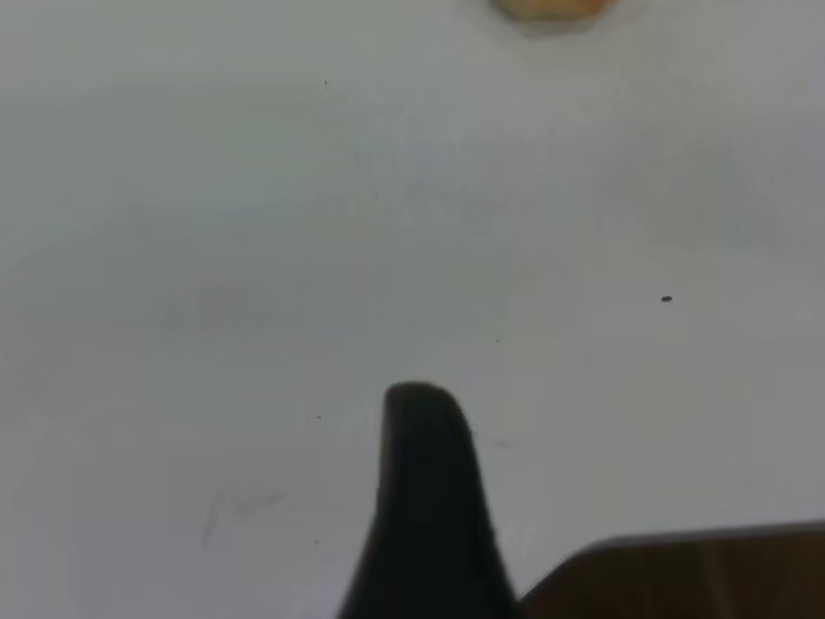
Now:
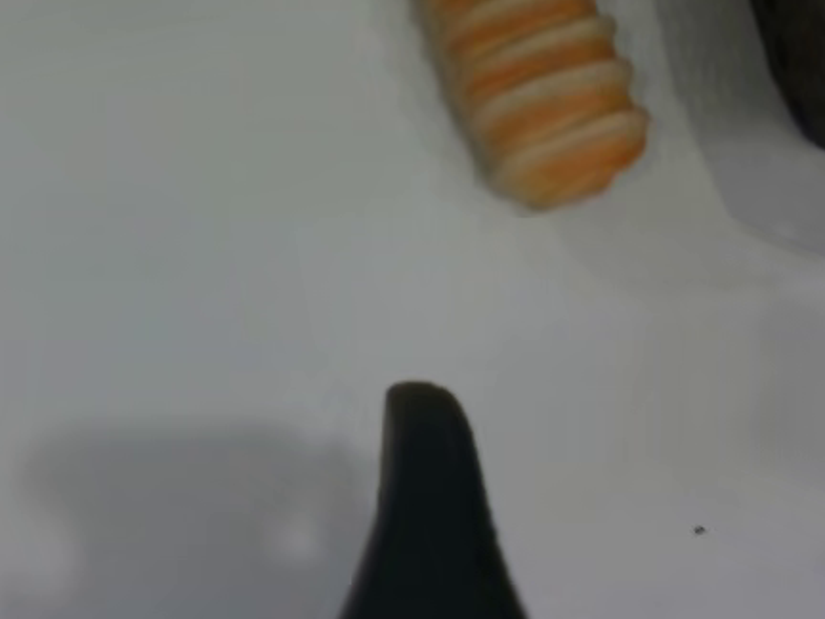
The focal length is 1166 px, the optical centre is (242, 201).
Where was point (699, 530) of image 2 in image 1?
[667, 300]
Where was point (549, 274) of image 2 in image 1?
[546, 84]
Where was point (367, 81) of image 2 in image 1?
out of view
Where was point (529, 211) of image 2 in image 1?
[534, 36]
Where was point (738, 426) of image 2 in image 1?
[710, 222]
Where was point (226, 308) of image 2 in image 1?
[255, 77]
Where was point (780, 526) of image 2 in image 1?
[745, 307]
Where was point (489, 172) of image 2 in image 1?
out of view
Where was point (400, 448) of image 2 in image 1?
on the gripper
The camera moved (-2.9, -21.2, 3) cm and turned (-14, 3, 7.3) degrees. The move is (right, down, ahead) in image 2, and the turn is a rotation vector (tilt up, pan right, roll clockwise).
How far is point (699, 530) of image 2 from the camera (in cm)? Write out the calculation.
Match in image 1: (667, 300)
Lens distortion: small
Without the rotation = (667, 300) rotated by (14, -3, -7.3) degrees = (595, -37)
Shift in y = -37 - 530 = -567 px
Pixels from centre = -37 - 201 = -238 px
Depth = (focal length * move down - pixels from centre * move ahead) / shift = (1166 * (-21.2) - (-238) * 3) / (-567) = (-24719.2 - (-714)) / (-567) = -24005.2 / (-567) = 42.3 cm
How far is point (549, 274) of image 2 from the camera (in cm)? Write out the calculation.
Match in image 1: (546, 84)
Lens distortion: small
Without the rotation = (546, 84) rotated by (14, -3, -7.3) degrees = (461, -250)
Shift in y = -250 - 274 = -524 px
Pixels from centre = -250 - 201 = -451 px
Depth = (focal length * move down - pixels from centre * move ahead) / shift = (1166 * (-21.2) - (-451) * 3) / (-524) = (-24719.2 - (-1353)) / (-524) = -23366.2 / (-524) = 44.6 cm
